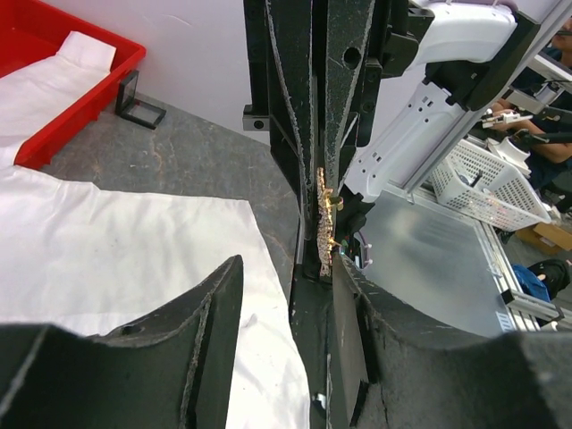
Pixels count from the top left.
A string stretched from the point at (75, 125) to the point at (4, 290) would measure 29.8 centimetres.
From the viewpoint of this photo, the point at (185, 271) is 51.9 centimetres away.
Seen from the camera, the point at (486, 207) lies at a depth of 94.6 centimetres.
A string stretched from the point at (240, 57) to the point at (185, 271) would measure 48.7 centimetres.
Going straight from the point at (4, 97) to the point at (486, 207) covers 109.5 centimetres.
